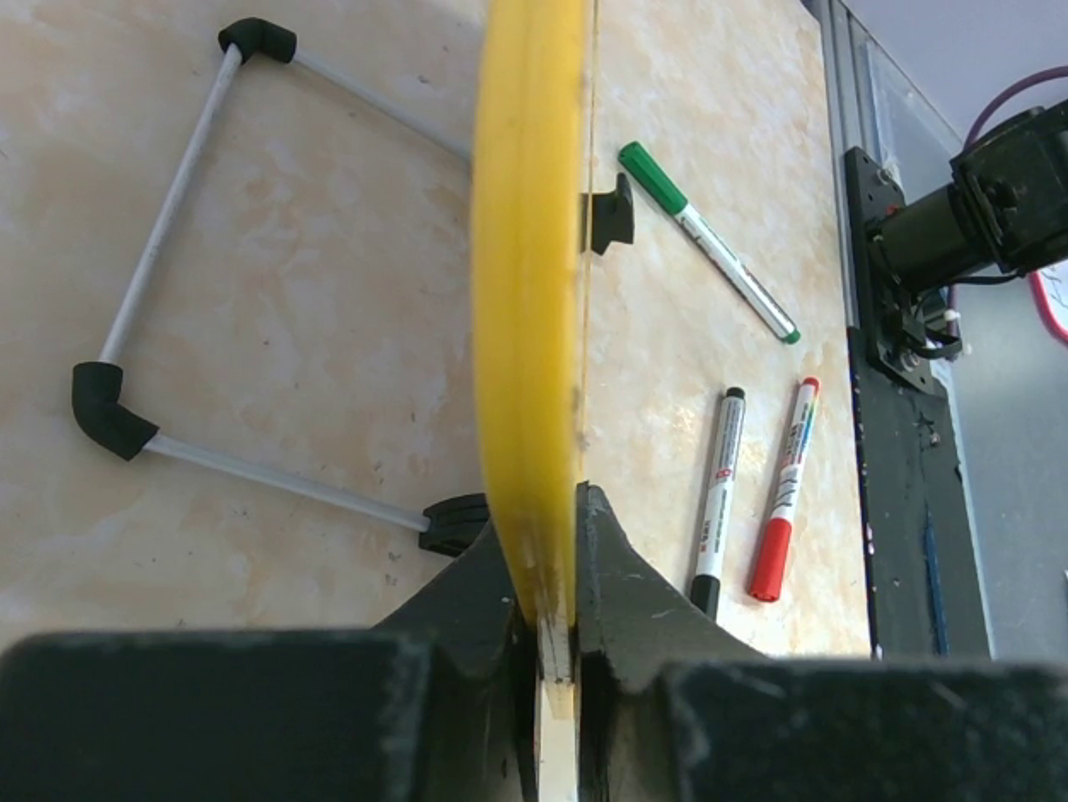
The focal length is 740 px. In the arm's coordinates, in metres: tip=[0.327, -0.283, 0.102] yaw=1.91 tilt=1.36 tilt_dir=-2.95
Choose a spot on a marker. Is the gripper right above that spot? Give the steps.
Marker: at (635, 157)
Where the gripper would land: (374, 583)
Gap right in the image ≈ 0.109 m
Gap up in the image ≈ 0.225 m
Image right, in the arm's axes = (cos(yaw), sin(yaw)) = (cos(1.91), sin(1.91)) = (-0.333, 0.943)
Image up, in the arm's axes = (-sin(yaw), cos(yaw)) = (-0.943, -0.333)
Move = gap right × image right + gap up × image up = 0.109 × (-0.333, 0.943) + 0.225 × (-0.943, -0.333) = (-0.248, 0.028) m
New position = tip + move = (0.327, -0.283) + (-0.248, 0.028) = (0.079, -0.255) m
Distance to move = √((-0.248)² + 0.028²) = 0.250 m
Lined up (within 0.02 m)? 0.250 ≥ 0.02, so no
